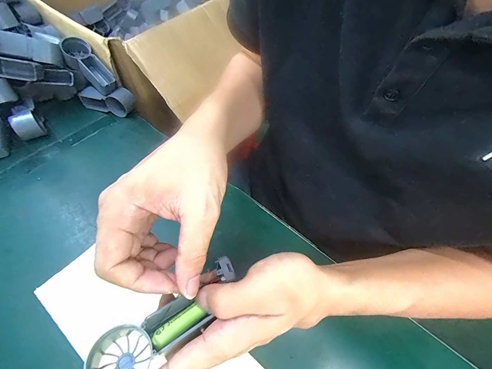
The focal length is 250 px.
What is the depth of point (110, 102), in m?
0.421
